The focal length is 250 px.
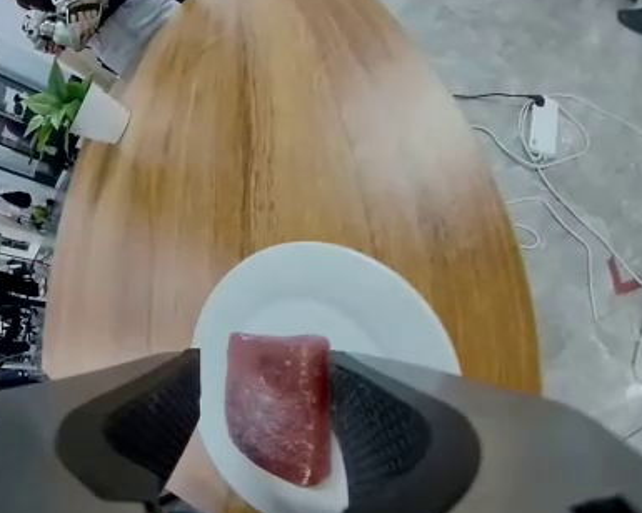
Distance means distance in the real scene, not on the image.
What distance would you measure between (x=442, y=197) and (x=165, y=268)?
0.22 meters

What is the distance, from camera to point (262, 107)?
0.603ft

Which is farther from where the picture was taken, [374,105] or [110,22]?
[110,22]

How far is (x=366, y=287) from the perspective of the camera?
0.12 m

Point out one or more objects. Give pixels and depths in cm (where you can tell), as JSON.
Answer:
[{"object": "potted plant", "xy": [62, 104], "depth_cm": 24.6}, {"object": "wooden table", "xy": [272, 100], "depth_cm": 18.0}, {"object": "white plate", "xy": [342, 292], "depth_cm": 12.2}, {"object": "power strip", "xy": [537, 127]}]

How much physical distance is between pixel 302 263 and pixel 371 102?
0.352 ft

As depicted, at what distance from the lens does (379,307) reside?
4.43 inches

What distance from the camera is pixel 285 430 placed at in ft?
0.33

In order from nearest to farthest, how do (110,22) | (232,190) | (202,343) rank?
(202,343), (232,190), (110,22)

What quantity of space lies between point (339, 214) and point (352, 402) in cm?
9.2

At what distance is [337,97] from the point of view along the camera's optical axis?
0.15 m

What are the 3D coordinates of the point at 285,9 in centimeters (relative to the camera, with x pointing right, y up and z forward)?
(-2.3, 26.8, 20.3)

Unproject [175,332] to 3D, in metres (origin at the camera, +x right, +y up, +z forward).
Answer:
(-0.117, -0.066, 0.183)

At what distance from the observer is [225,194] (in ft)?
0.60

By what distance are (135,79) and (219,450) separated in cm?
75.0

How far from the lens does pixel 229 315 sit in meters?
0.15

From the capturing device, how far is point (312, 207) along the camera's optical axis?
14.8cm
